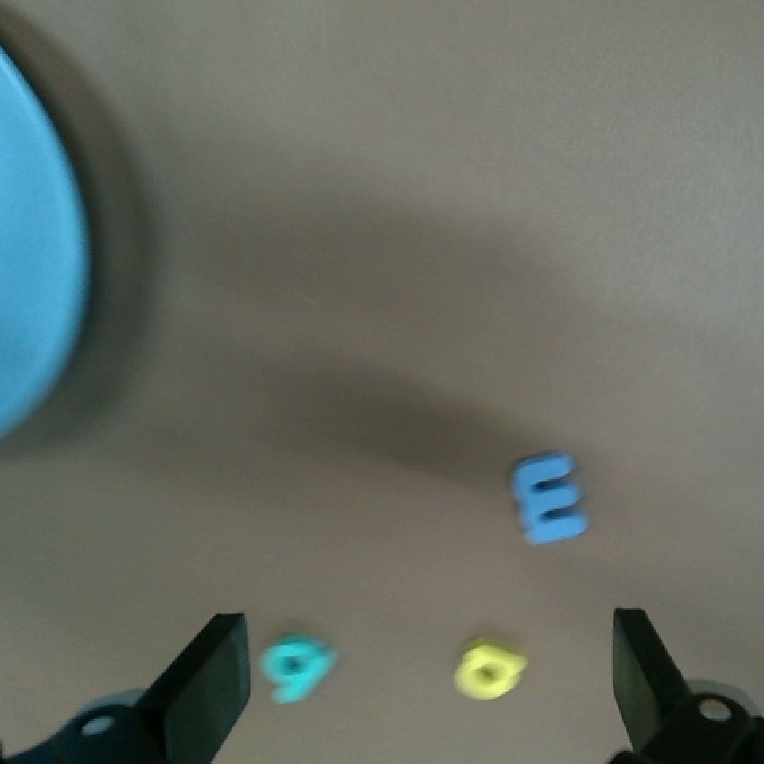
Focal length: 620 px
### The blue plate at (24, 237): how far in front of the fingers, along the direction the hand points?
3.6 inches more.

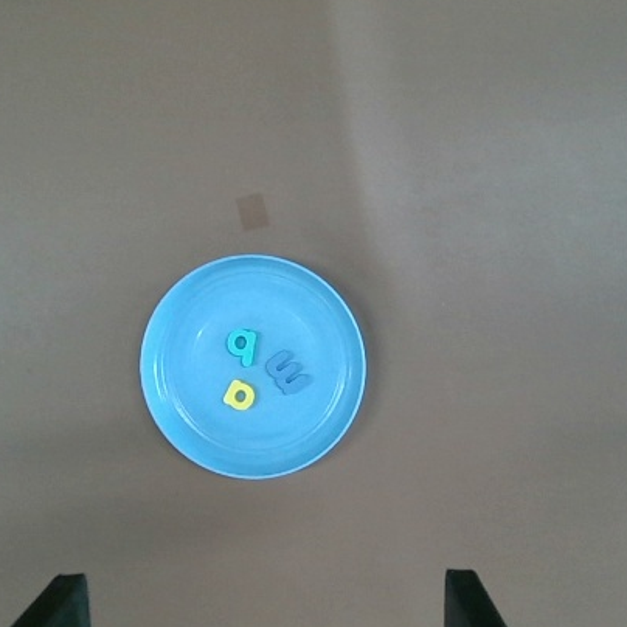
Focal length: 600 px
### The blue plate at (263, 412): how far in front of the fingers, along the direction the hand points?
15.1 inches more.

